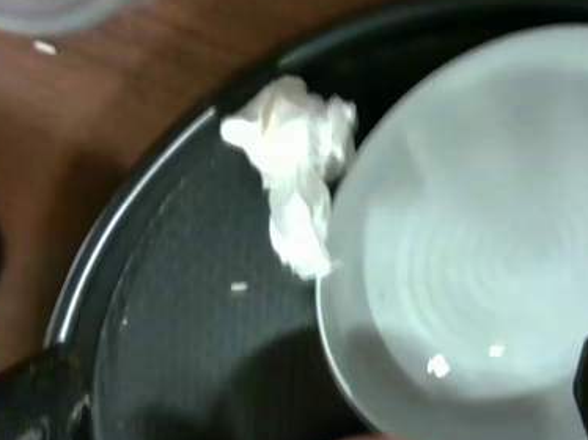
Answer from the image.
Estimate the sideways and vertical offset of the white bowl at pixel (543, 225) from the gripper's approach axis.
Right: 9.1 centimeters, down: 3.9 centimeters.

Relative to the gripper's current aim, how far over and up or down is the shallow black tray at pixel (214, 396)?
Left: 4.9 centimeters, down: 10.2 centimeters.

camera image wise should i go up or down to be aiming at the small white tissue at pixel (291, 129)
Up.

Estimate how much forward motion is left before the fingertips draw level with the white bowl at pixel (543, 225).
12.0 centimeters.

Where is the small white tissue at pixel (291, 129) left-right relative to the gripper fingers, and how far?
Left: 1.2 centimeters.

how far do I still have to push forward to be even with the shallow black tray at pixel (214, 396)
8.4 centimeters.

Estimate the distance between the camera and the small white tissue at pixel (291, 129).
15.8 centimeters.

